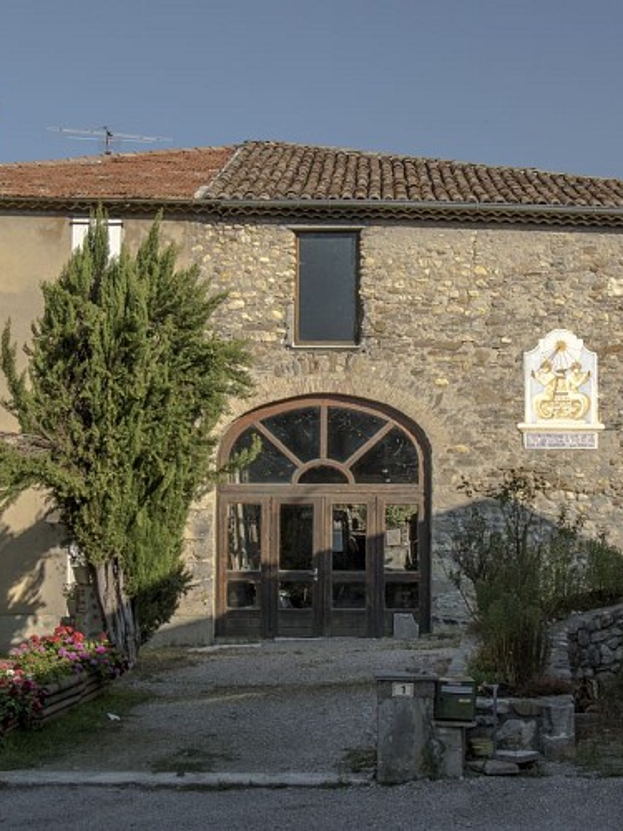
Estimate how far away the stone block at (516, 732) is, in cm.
899.2
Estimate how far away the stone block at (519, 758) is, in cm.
876.6
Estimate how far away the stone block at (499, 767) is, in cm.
870.3
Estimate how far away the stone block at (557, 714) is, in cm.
902.3
